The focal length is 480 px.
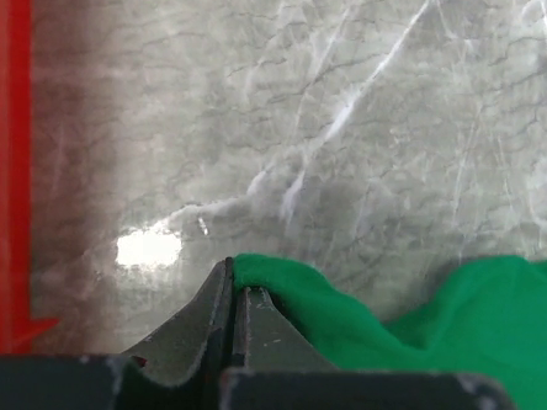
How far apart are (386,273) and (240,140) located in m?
0.083

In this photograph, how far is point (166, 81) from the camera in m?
0.200

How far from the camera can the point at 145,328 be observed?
0.191 m

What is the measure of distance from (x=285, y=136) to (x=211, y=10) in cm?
6.2

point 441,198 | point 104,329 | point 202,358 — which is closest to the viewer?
point 202,358

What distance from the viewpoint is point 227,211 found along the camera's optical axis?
198 millimetres

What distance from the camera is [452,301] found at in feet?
0.655

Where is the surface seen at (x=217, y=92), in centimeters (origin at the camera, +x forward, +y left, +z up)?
(20.2, 2.4, 4.7)

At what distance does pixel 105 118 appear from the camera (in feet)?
0.641

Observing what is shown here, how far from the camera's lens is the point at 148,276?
0.192 metres

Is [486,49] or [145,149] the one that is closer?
[145,149]

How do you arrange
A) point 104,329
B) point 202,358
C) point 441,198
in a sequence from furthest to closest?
point 441,198
point 104,329
point 202,358

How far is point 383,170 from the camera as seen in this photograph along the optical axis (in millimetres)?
208

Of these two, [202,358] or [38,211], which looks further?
[38,211]

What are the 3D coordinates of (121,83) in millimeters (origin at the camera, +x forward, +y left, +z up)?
(197, 63, 50)

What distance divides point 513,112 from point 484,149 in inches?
0.86

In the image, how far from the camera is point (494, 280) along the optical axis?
0.205 meters

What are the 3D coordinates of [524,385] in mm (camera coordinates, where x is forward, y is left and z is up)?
(204, -106, -77)

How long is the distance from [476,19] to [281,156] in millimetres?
109

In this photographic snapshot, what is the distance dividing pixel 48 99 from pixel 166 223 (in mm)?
70

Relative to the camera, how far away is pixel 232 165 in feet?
0.657

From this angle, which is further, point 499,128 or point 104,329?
point 499,128

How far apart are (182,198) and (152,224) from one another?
0.016 meters
